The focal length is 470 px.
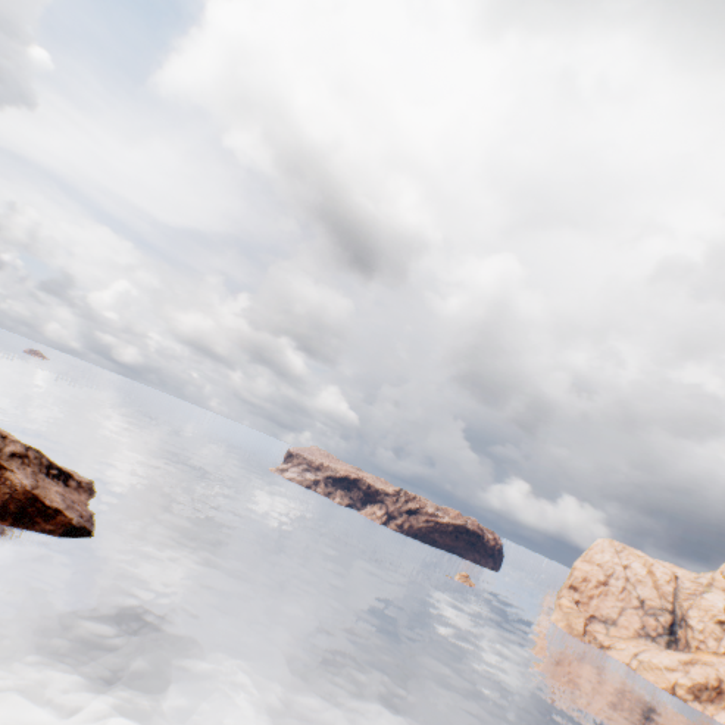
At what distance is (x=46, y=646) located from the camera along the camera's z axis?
36.3m

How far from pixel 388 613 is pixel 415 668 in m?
17.5

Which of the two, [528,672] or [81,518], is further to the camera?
[528,672]

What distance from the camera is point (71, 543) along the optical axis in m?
55.1

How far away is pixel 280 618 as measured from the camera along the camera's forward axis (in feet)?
195

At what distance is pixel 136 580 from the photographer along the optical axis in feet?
174

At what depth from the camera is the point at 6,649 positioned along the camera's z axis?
1348 inches

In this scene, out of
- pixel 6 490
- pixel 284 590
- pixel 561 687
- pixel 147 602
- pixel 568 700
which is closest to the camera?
pixel 147 602

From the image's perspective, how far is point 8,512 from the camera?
52961 mm

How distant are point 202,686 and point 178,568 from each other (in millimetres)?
23778

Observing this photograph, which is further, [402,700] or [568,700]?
[568,700]

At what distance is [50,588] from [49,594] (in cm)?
116

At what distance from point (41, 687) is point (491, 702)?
5334 centimetres

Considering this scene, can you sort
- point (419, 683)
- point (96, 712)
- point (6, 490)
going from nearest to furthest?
1. point (96, 712)
2. point (6, 490)
3. point (419, 683)

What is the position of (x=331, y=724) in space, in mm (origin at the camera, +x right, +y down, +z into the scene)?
(-2825, 32286, 42268)

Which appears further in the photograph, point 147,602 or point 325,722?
point 147,602

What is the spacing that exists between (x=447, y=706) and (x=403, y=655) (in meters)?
10.3

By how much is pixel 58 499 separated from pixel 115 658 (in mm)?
27256

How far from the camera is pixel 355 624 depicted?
68.1 metres

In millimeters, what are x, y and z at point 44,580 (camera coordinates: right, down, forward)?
(-30704, 21066, 45159)

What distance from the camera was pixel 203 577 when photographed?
6175 centimetres

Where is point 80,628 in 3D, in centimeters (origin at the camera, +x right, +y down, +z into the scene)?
(-2426, 2287, 4022)

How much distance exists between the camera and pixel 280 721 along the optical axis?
130ft
